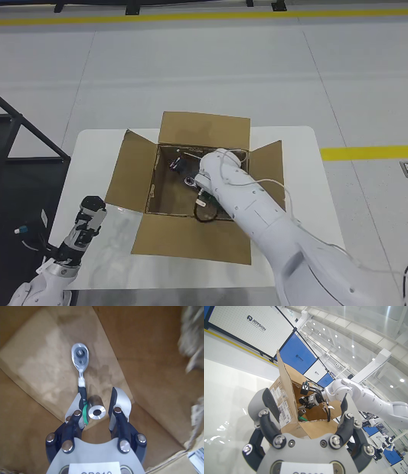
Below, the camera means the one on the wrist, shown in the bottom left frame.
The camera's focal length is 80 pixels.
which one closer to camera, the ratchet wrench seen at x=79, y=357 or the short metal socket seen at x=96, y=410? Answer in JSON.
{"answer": "ratchet wrench"}
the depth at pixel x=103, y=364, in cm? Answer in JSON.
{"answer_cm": 17.7}
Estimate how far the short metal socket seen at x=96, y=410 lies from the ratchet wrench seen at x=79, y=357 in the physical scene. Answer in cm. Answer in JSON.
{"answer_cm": 11.0}
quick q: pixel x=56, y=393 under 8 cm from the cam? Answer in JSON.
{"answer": false}
